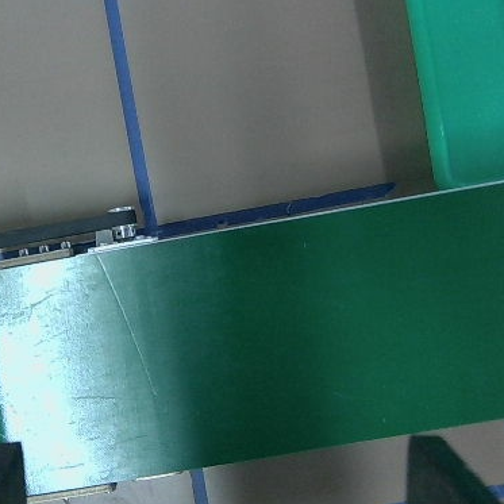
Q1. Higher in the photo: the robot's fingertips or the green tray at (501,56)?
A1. The green tray at (501,56) is higher in the photo.

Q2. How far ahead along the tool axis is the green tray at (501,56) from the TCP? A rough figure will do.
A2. Estimated 33 centimeters.

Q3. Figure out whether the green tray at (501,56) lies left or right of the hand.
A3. I'm going with right.

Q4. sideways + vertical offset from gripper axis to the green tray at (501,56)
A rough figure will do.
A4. The gripper should go 24 centimeters to the right and 15 centimeters up.

